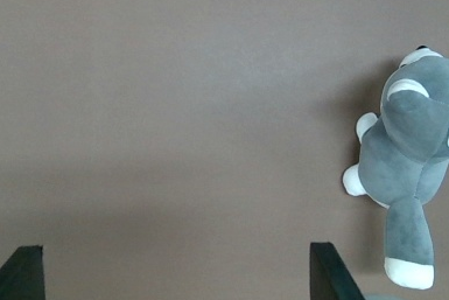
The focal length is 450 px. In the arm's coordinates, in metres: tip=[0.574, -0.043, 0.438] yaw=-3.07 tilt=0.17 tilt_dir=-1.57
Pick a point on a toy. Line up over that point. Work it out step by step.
Toy: at (439, 107)
Going straight down, the gripper lands at: (192, 148)
Error right in the image ≈ 0.257 m
Error up in the image ≈ 0.051 m
Image right, in the arm's axes = (cos(yaw), sin(yaw)) = (cos(-3.07), sin(-3.07)) = (-0.997, -0.072)
Image up, in the arm's axes = (-sin(yaw), cos(yaw)) = (0.072, -0.997)
Move = error right · image right + error up · image up = 0.257 · (-0.997, -0.072) + 0.051 · (0.072, -0.997) = (-0.253, -0.069) m
New position = tip + move = (0.574, -0.043) + (-0.253, -0.069) = (0.321, -0.112) m
Distance to move = √((-0.253)² + (-0.069)²) = 0.262 m
Lined up before moving (within 0.02 m)? 0.262 ≥ 0.02, so no
